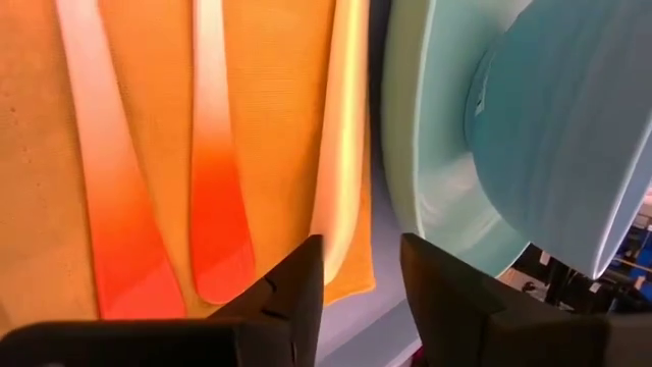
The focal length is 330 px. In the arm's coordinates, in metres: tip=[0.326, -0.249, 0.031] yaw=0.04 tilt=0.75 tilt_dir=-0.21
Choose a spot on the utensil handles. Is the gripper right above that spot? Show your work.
Utensil handles: pixel (220, 234)
Spot straight below the gripper: (339, 231)
Offset right in the picture ≈ -0.035 m
Offset up in the picture ≈ 0.005 m
Picture right, in the arm's axes = (cos(yaw), sin(yaw)) = (cos(0.04), sin(0.04)) = (0.999, 0.040)
Picture up, in the arm's axes = (-sin(yaw), cos(yaw)) = (-0.040, 0.999)
Move = offset right × picture right + offset up × picture up = -0.035 × (0.999, 0.040) + 0.005 × (-0.040, 0.999) = (-0.035, 0.004) m
Goal = tip + move = (0.326, -0.249) + (-0.035, 0.004) = (0.291, -0.245) m
Distance to move = √((-0.035)² + 0.004²) = 0.035 m
Lined up (within 0.02 m)? 0.035 ≥ 0.02, so no
